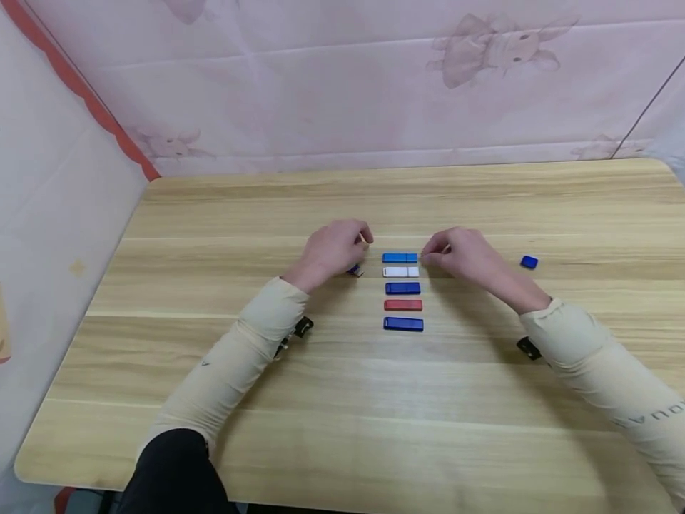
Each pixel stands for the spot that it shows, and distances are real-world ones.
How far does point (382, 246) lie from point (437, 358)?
21.1 centimetres

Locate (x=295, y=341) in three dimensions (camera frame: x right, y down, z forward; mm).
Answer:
(-70, 139, 507)

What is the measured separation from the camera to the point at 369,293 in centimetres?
53.9

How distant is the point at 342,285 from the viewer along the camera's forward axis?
0.55m

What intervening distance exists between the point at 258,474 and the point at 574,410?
1.307 feet

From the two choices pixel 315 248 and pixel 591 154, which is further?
pixel 591 154

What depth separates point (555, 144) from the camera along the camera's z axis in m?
0.64

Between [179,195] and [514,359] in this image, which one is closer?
[514,359]

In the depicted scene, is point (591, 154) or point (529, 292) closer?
point (529, 292)

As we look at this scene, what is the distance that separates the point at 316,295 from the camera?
549 millimetres

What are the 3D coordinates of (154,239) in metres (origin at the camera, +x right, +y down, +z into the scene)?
(-0.346, -0.036, 0.615)

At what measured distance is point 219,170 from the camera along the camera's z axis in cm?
70.8

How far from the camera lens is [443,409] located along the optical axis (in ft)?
1.45

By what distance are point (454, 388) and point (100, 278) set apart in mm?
614

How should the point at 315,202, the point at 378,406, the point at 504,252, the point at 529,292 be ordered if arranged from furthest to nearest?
the point at 315,202
the point at 504,252
the point at 378,406
the point at 529,292

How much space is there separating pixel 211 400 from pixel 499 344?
37.7 cm

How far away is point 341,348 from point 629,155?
25.67 inches

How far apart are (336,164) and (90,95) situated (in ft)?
1.46

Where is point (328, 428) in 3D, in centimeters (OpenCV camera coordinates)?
(-1.8, 24.2, 43.4)

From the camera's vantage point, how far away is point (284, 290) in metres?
0.40

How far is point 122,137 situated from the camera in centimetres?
63.2

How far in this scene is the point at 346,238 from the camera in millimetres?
453

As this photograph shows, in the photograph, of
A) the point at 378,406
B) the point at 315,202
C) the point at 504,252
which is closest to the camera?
the point at 378,406
